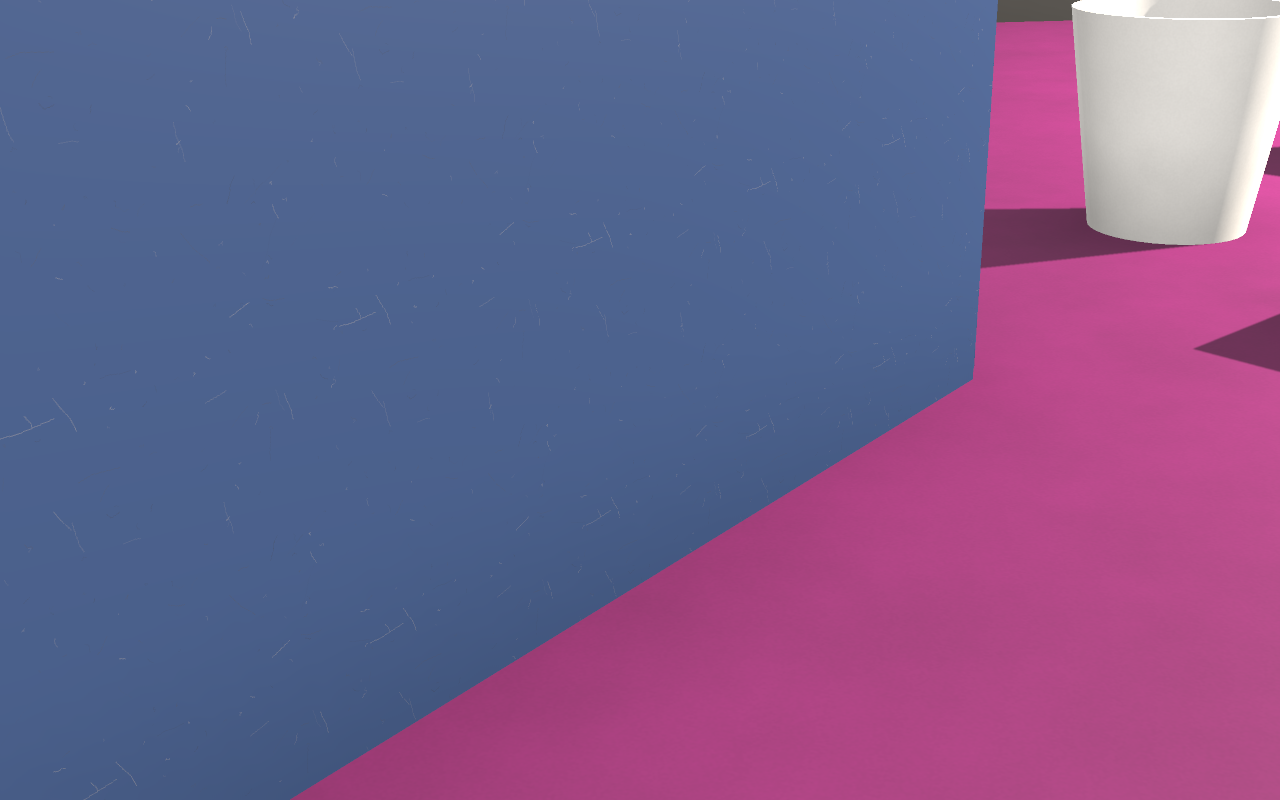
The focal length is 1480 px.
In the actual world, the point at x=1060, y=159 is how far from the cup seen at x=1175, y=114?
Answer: about 15.4 cm
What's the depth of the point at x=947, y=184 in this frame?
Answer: about 35.3 cm
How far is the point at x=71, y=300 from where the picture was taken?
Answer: about 17.7 cm
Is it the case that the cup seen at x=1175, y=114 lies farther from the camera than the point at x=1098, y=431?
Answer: yes
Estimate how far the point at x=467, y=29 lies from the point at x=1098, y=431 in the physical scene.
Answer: about 20.0 cm
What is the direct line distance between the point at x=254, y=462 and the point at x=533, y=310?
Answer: about 5.8 cm
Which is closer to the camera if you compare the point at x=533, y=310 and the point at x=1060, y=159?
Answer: the point at x=533, y=310
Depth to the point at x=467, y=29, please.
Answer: about 21.9 cm
